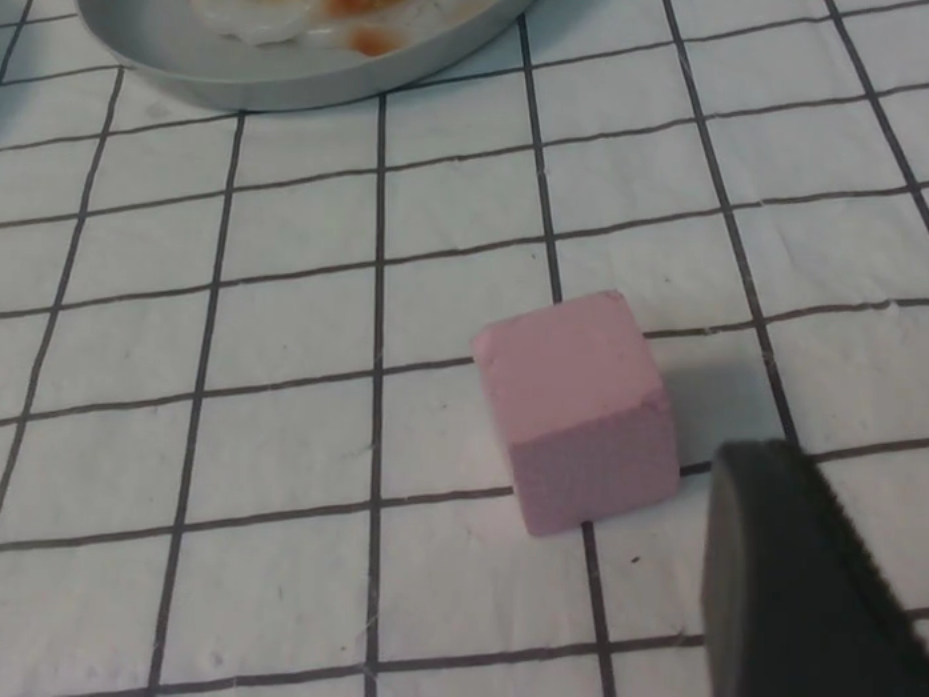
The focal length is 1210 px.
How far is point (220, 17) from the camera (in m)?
0.431
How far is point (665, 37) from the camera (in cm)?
38.7
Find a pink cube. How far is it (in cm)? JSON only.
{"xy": [575, 392], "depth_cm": 25.2}
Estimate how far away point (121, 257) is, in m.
0.364
